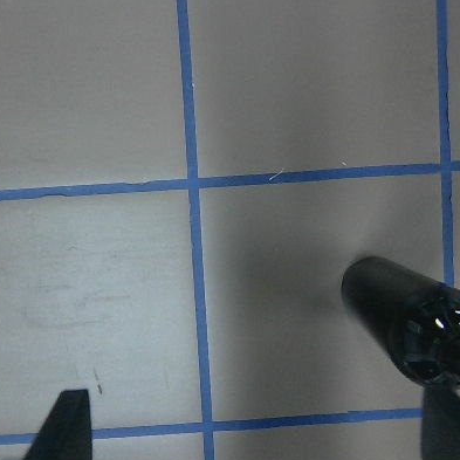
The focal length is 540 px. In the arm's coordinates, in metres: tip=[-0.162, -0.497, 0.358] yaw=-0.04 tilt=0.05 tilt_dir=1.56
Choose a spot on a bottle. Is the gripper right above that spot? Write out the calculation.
Bottle: pixel (434, 331)
Where the gripper would land: (224, 245)
Gap right in the picture ≈ 0.131 m
Gap up in the picture ≈ -0.036 m
Picture right, in the arm's axes = (cos(yaw), sin(yaw)) = (cos(-0.04), sin(-0.04)) = (0.999, -0.040)
Picture up, in the arm's axes = (-sin(yaw), cos(yaw)) = (0.040, 0.999)
Move = gap right × picture right + gap up × picture up = 0.131 × (0.999, -0.040) + (-0.036) × (0.040, 0.999) = (0.129, -0.041) m
Target = tip + move = (-0.162, -0.497) + (0.129, -0.041) = (-0.033, -0.538) m
Distance to move = √(0.129² + (-0.041)²) = 0.135 m
Lined up (within 0.02 m)? 0.135 ≥ 0.02, so no
